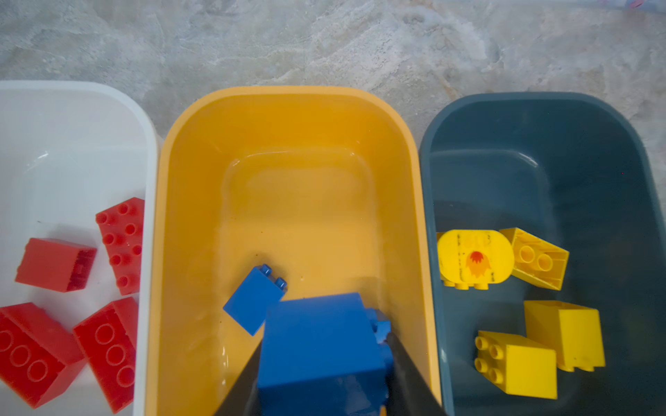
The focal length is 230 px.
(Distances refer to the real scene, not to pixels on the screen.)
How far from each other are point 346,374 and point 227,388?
0.17 meters

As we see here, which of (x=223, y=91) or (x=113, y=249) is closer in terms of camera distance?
(x=223, y=91)

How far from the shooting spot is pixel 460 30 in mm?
245

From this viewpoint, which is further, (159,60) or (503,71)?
(503,71)

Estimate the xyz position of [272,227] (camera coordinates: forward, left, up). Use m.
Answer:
(0.203, 0.048, -0.011)

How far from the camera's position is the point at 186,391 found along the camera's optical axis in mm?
149

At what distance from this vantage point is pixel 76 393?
181 mm

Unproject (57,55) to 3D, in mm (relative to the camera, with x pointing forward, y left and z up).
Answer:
(216, 250, 138)

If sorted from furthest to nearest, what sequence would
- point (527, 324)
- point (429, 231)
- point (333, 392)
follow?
point (527, 324) → point (429, 231) → point (333, 392)

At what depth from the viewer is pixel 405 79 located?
23.3cm

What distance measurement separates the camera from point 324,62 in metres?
0.23

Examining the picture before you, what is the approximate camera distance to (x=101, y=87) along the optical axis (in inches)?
5.79

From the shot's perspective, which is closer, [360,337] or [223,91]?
[360,337]

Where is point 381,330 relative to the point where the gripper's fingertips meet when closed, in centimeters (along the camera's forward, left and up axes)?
(6.8, -3.8, -2.5)

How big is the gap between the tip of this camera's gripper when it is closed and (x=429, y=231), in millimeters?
92

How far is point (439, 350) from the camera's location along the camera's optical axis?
13.7cm

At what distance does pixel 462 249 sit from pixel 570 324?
9.9 centimetres

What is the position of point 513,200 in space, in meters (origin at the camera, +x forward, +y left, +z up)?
(0.218, -0.174, 0.012)

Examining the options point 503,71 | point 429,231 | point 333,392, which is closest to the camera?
point 333,392

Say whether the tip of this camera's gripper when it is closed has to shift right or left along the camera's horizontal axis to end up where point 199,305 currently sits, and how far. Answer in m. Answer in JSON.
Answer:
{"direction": "left", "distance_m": 0.093}

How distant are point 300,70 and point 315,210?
0.13m

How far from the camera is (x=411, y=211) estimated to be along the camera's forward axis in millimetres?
153

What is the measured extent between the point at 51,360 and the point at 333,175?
242 mm

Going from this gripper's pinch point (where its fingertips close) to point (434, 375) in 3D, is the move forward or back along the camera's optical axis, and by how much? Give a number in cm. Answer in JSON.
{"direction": "forward", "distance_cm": 4.1}

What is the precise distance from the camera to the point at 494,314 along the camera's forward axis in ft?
0.67

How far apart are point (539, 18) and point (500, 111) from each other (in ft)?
0.60

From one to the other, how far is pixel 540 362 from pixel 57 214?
1.318 ft
